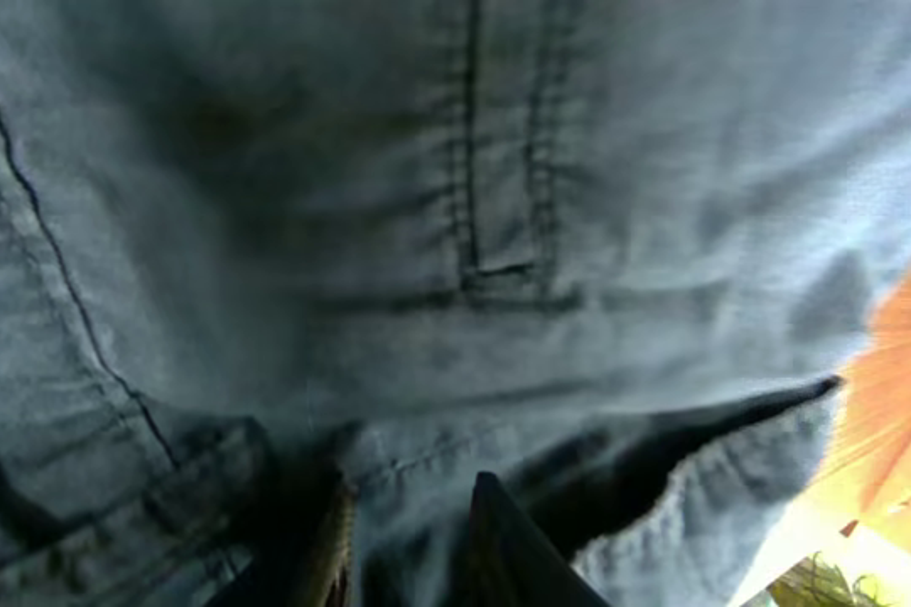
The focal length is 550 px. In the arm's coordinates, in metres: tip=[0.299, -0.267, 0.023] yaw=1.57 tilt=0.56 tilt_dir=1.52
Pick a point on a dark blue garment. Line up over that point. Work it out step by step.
Dark blue garment: at (417, 243)
Where the gripper would land: (390, 471)
Error right in the image ≈ 0.006 m
Error up in the image ≈ 0.043 m
Image right, in the arm's axes = (cos(yaw), sin(yaw)) = (cos(1.57), sin(1.57)) = (0.001, 1.000)
Image up, in the arm's axes = (-sin(yaw), cos(yaw)) = (-1.000, 0.001)
Move = error right × image right + error up × image up = 0.006 × (0.001, 1.000) + 0.043 × (-1.000, 0.001) = (-0.043, 0.006) m
New position = tip + move = (0.299, -0.267) + (-0.043, 0.006) = (0.256, -0.261) m
Distance to move = √((-0.043)² + 0.006²) = 0.043 m
Lined up before the move (within 0.02 m)? 0.043 ≥ 0.02, so no
